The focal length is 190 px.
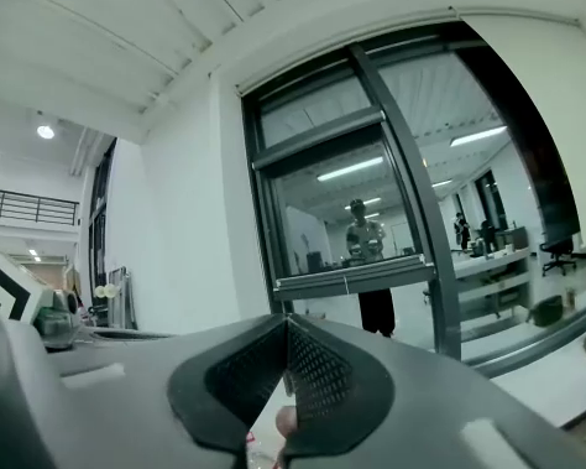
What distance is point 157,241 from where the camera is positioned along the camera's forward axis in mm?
1082

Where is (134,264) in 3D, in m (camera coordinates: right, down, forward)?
(-1.301, 0.254, 1.250)

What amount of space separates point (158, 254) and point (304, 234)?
0.95m

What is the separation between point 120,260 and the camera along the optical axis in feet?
4.63

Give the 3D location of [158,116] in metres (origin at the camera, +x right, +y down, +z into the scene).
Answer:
(-1.185, -1.028, 1.258)

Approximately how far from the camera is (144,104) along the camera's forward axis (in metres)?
1.22

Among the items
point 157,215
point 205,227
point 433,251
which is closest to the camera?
point 433,251

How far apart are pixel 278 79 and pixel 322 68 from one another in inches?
12.25

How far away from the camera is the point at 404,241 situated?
2.480ft

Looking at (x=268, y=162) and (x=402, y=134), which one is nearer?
(x=402, y=134)

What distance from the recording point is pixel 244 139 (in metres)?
1.09

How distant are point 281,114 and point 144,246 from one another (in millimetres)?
1409

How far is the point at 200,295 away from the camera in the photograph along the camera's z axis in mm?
862

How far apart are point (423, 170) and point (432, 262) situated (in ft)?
1.27

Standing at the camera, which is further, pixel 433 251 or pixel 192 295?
pixel 192 295

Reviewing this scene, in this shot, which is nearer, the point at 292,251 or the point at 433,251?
the point at 433,251

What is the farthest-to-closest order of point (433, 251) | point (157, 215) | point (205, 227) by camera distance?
point (157, 215) → point (205, 227) → point (433, 251)

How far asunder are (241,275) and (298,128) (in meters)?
1.02

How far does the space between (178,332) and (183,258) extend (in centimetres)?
46.4

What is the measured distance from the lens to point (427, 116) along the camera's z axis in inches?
75.81

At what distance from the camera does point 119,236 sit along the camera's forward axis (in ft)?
4.78

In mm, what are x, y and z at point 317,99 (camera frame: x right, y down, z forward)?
(165, -911, 1087)

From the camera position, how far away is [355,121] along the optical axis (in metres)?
0.80
